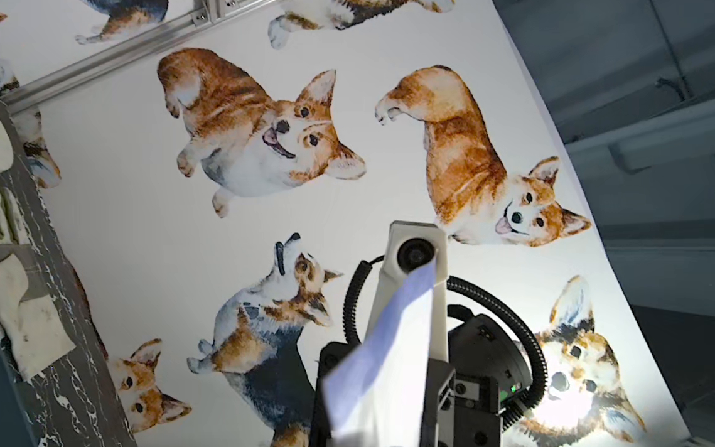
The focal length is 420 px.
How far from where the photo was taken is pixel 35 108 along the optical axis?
0.678 m

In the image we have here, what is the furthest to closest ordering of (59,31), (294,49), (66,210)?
(294,49), (66,210), (59,31)

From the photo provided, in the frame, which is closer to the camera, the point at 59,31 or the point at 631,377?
the point at 59,31

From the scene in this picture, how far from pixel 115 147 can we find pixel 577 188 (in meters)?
0.888

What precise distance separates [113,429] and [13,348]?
25.2cm

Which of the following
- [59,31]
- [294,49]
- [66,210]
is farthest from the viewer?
[294,49]

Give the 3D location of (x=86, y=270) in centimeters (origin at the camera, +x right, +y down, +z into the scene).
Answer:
(-50.2, 8.3, 68.7)

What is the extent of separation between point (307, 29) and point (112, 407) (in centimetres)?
73.2

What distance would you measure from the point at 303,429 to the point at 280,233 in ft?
1.123

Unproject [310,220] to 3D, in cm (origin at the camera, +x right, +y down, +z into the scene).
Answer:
(-9.6, -0.5, 80.5)

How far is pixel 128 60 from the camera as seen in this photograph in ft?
2.339

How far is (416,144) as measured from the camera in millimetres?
867

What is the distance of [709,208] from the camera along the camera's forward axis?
2825 mm

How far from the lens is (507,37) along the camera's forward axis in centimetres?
93.1

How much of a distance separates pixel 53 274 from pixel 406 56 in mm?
742

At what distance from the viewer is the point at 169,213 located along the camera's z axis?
73.6 cm

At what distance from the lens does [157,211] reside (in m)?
0.730

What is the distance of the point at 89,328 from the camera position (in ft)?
2.053

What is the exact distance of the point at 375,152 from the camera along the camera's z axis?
0.846 metres

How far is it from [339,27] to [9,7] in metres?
0.567

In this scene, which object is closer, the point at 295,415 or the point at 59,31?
the point at 59,31

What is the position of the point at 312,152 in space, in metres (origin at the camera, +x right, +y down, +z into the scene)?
(-0.093, -0.128, 0.815)
